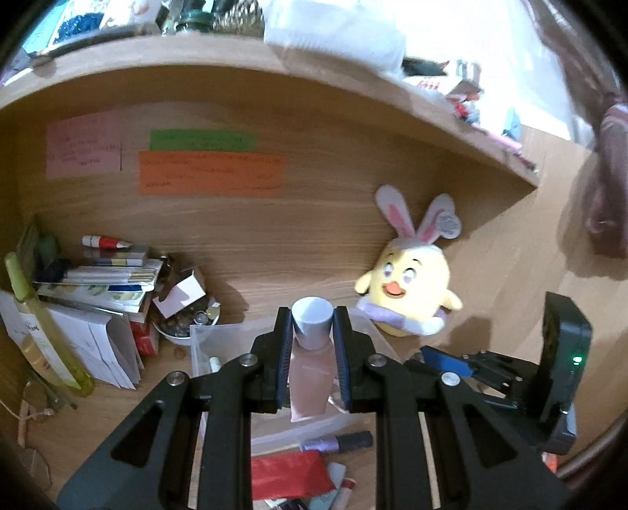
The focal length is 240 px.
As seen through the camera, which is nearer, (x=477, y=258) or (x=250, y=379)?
(x=250, y=379)

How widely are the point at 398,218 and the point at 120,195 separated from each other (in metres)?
0.454

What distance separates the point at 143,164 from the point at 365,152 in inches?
13.26

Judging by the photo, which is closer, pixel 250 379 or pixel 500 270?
pixel 250 379

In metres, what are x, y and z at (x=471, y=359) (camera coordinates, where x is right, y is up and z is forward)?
(0.149, -0.100, 0.176)

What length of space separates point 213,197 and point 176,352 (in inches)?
9.56

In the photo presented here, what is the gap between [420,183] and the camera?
0.435 m

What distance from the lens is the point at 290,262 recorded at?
0.421m

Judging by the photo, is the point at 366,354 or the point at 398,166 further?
the point at 398,166

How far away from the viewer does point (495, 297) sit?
1.085ft

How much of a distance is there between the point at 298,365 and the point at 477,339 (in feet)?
1.353

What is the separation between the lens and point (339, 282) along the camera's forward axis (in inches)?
19.37

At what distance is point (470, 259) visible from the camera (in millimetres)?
382

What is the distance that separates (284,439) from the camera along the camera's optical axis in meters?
0.202

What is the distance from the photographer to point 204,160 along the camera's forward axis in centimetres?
28.4

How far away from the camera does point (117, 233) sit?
0.272m

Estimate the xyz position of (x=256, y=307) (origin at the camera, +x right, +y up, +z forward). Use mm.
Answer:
(-107, -102, 439)
